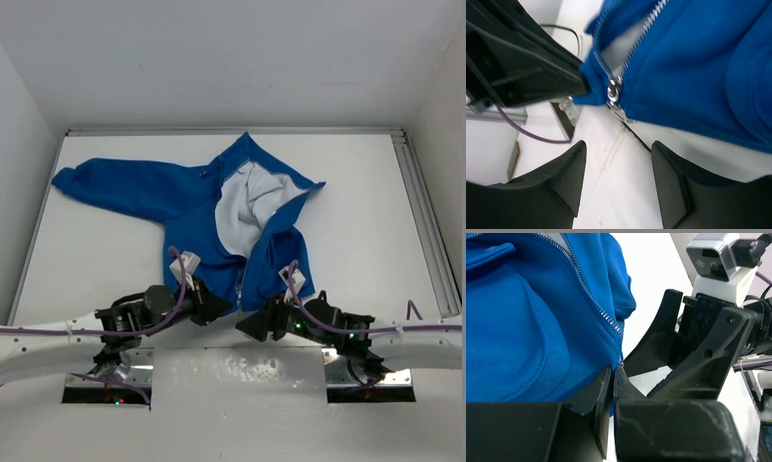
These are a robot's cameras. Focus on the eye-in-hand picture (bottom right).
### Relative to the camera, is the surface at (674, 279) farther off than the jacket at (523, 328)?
Yep

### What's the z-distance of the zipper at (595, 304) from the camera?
13.2 cm

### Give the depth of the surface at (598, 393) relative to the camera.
9.0 cm

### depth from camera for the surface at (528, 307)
13.9 cm

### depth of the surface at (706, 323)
19.0 cm

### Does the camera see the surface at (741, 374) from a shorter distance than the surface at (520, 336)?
Nope

